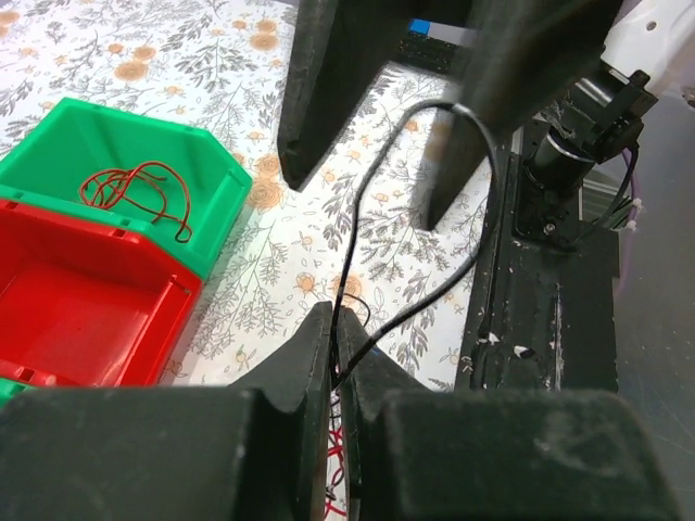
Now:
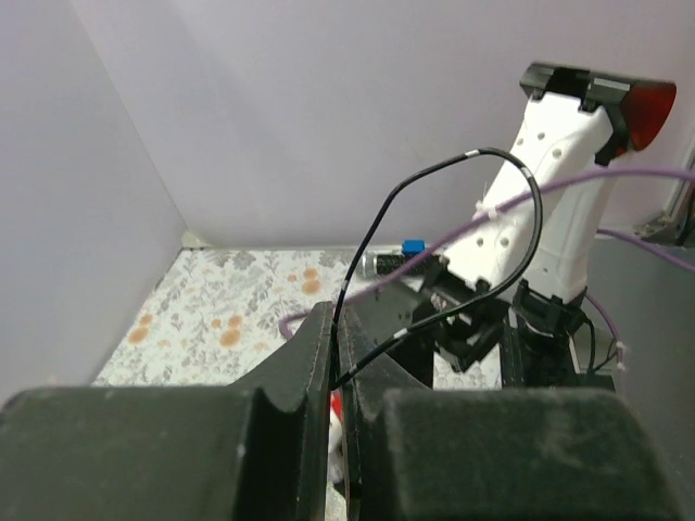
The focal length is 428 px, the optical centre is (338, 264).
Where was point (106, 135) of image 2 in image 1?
out of view
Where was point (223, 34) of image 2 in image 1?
out of view
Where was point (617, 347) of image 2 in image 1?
[633, 204]
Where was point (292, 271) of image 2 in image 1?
[242, 18]
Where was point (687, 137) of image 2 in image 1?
out of view
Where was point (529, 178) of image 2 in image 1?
out of view
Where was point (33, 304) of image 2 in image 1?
out of view
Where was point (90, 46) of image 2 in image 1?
out of view
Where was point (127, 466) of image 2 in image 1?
on the gripper
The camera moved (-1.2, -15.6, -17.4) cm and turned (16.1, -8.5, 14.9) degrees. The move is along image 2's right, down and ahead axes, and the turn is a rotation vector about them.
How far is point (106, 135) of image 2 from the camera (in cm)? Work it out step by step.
In image 1: out of view, so can't triangulate
Depth by eye ≈ 81.9 cm
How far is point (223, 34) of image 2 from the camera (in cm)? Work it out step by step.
In image 1: out of view, so can't triangulate
Depth by eye ≈ 71.4 cm
